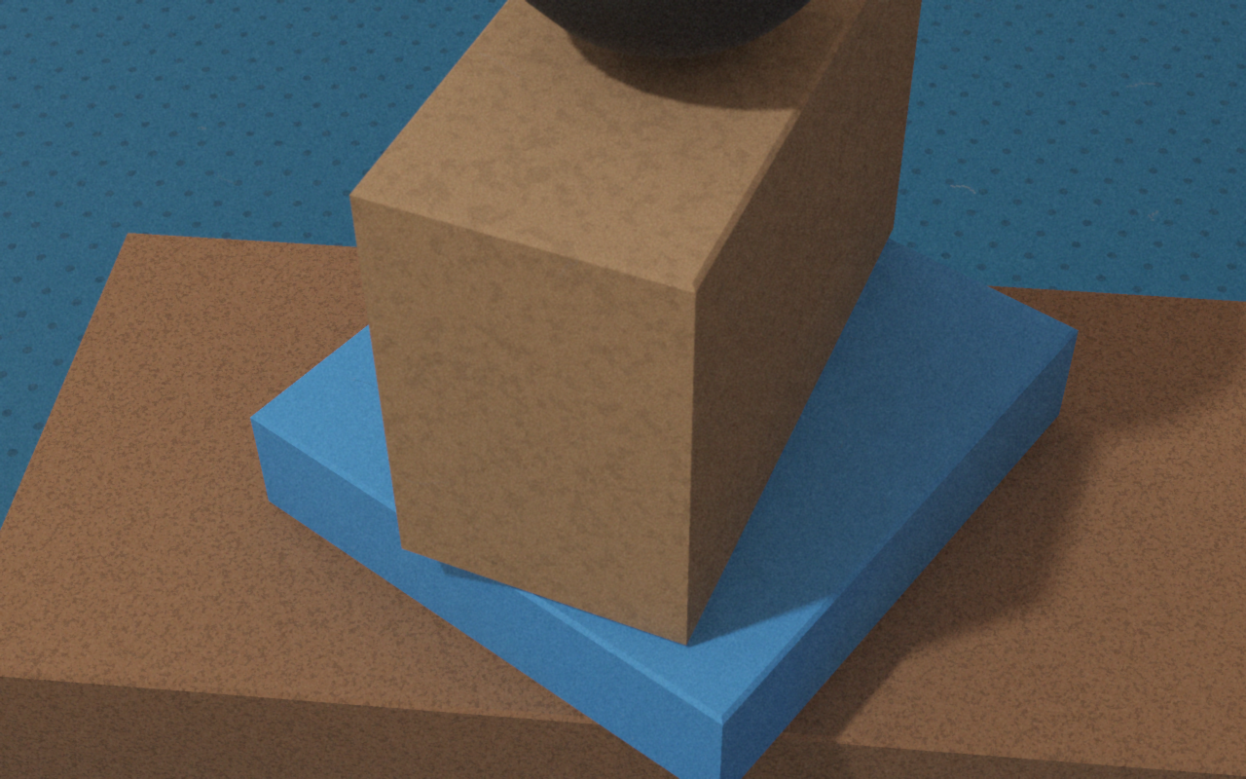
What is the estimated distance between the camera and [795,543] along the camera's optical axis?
12.00 inches

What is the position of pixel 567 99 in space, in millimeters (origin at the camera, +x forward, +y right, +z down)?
(263, -8, -41)

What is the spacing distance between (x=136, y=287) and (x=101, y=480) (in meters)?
0.05

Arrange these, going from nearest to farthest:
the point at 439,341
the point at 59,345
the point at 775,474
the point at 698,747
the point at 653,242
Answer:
1. the point at 653,242
2. the point at 439,341
3. the point at 698,747
4. the point at 775,474
5. the point at 59,345

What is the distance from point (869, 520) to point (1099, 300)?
9.8 centimetres

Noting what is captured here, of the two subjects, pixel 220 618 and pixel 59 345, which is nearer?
pixel 220 618

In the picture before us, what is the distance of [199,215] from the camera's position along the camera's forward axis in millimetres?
503

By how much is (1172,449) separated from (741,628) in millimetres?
105

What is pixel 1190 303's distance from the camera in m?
0.38

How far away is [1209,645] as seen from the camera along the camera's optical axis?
31.9cm

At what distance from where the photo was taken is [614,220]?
245 mm

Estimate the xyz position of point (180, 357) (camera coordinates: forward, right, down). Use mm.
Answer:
(370, -87, -6)

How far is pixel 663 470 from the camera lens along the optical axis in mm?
263

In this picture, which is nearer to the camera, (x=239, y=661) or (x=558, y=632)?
(x=558, y=632)

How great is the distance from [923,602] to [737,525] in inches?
1.79

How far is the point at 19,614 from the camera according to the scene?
1.070 feet

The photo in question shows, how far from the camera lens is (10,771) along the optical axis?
0.34m
